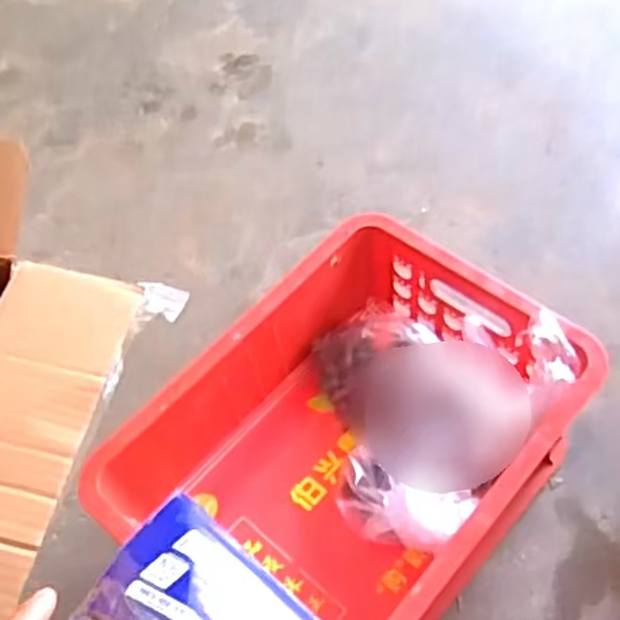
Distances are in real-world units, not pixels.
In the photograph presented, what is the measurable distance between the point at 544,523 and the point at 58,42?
98.8cm

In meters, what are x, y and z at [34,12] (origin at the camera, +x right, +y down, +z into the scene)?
(-0.441, -0.476, 1.243)

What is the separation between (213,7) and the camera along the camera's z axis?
1.204m

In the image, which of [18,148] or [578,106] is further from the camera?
[578,106]

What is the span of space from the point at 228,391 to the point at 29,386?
0.545 ft

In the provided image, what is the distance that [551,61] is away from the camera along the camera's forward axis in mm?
1036

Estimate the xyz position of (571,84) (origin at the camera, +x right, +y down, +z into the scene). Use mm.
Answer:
(347, -298, 1013)

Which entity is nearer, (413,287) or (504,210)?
(413,287)

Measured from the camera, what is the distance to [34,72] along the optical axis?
3.770ft

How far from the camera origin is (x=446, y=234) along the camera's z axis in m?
0.907

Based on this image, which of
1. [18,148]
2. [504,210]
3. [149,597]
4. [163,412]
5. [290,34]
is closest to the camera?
[149,597]

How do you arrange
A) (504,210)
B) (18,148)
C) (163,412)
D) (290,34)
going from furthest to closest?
(290,34)
(504,210)
(18,148)
(163,412)

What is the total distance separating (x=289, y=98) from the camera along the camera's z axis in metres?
1.059

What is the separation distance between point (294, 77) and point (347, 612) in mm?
739

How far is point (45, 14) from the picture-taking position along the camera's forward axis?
1.239 metres

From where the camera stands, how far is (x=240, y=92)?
107.8 cm

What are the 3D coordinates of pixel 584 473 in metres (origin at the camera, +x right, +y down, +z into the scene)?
(0.255, 0.152, 0.707)

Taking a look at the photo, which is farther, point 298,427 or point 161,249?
point 161,249

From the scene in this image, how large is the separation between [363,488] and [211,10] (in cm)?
85.7

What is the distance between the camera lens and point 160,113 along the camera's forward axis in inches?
41.89

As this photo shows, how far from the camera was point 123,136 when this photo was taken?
1.045m

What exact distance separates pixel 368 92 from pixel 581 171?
0.991 feet

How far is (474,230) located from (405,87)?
0.255 meters
